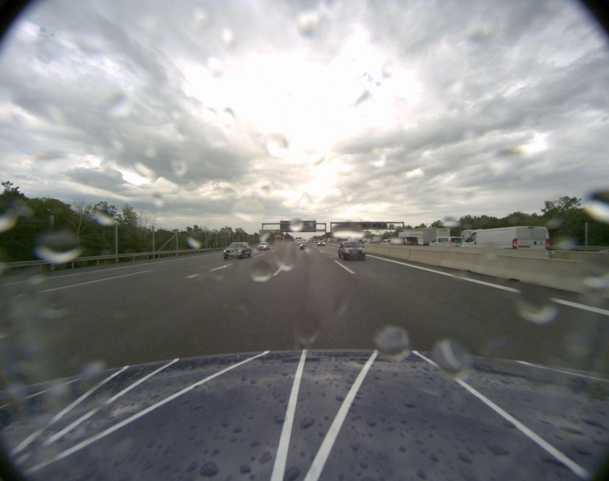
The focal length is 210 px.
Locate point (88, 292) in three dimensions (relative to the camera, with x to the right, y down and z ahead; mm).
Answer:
(-7885, 1803, 7771)

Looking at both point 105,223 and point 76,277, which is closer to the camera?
point 76,277

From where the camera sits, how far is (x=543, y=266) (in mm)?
6283

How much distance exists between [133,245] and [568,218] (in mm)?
121371

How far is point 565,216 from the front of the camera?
60.9m

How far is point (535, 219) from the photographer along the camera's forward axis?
65.1 metres

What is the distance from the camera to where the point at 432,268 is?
10.6 m

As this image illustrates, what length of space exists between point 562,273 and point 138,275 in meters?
17.0

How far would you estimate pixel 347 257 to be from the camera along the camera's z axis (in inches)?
694

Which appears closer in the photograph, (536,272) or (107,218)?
(536,272)

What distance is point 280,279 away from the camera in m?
9.21

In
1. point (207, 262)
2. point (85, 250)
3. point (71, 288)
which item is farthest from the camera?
point (85, 250)

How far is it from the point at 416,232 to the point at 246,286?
1355 inches

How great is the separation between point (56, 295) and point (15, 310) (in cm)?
172

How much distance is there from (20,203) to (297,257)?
49259mm

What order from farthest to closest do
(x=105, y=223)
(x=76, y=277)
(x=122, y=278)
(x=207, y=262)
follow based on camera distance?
1. (x=105, y=223)
2. (x=207, y=262)
3. (x=76, y=277)
4. (x=122, y=278)

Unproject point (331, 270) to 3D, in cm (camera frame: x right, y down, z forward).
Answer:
(132, 142, 1085)

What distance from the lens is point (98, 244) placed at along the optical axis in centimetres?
4768

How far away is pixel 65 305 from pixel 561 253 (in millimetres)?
18701

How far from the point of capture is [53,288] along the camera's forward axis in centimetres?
870

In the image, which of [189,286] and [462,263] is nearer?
[189,286]

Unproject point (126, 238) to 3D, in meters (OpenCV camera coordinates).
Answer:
(-47.23, -1.01, 56.41)

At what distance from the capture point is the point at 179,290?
7663mm
